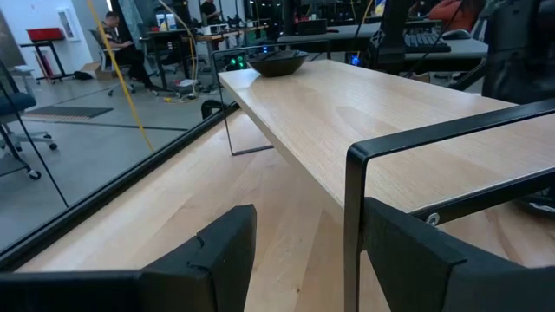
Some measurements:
camera-to-spot at 127,228 distance: 361 millimetres
the spot at 541,154 observed depth: 172 millimetres
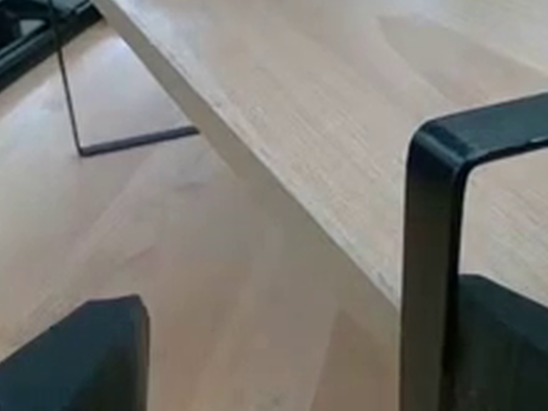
camera-to-spot at 6,133 distance: 554 millimetres
the spot at 26,280 observed depth: 400 millimetres
